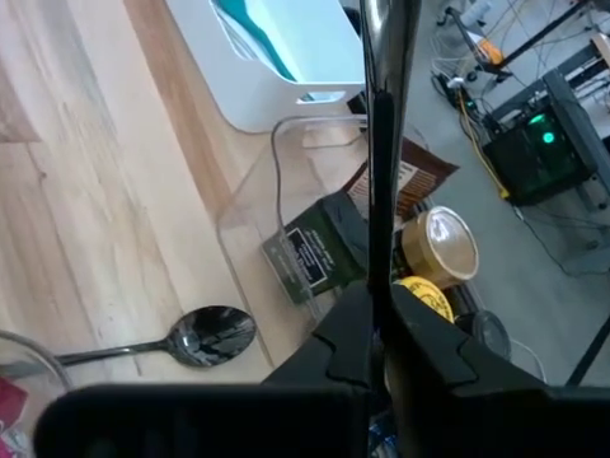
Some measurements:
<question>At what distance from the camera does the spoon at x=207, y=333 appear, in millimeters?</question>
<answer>Roughly 272 mm from the viewpoint.</answer>
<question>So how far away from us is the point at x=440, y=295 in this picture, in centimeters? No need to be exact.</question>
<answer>The point at x=440, y=295 sits about 26 cm away.</answer>
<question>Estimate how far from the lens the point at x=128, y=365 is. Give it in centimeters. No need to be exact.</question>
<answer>26 cm from the camera.</answer>
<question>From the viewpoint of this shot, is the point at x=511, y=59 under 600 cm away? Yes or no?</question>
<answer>Yes</answer>
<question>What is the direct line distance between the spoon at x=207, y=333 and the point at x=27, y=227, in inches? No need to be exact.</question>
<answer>Close to 5 in.</answer>
